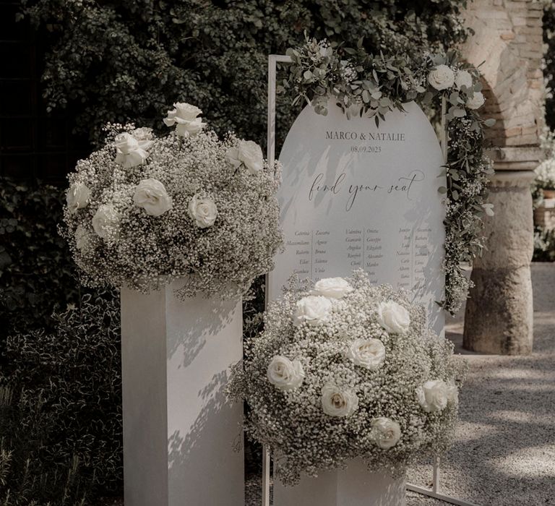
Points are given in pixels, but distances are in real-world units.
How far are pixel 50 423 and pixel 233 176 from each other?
73.5 inches

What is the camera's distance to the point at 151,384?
10.9ft

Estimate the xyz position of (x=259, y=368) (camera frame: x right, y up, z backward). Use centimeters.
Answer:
(-7, -45, -309)

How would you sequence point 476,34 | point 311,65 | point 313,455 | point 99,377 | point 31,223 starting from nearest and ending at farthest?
point 313,455 → point 311,65 → point 99,377 → point 31,223 → point 476,34

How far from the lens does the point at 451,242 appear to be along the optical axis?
13.6 ft

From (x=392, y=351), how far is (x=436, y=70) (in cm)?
156

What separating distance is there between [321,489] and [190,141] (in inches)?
58.6

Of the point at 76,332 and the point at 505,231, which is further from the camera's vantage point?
the point at 505,231

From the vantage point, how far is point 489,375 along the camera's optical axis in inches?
273

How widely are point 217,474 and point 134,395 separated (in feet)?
1.62

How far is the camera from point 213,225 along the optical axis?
3.13m

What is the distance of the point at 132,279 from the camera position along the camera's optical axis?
317cm

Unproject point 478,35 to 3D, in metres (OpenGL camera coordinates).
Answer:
(1.79, 1.94, -7.13)

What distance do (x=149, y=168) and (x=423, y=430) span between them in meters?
1.47

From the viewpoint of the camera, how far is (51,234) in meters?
5.50

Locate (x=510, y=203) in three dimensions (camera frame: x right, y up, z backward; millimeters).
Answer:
(2170, 461, -7422)

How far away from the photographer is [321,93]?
3596 mm

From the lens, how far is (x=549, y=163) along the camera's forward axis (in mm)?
13859

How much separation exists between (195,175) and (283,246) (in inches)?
23.4

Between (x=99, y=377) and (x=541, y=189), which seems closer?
(x=99, y=377)

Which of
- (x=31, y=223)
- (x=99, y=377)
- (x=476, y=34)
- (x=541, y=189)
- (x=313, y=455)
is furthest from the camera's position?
(x=541, y=189)

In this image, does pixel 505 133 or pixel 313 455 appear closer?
pixel 313 455

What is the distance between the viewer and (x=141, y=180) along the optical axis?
10.3 feet
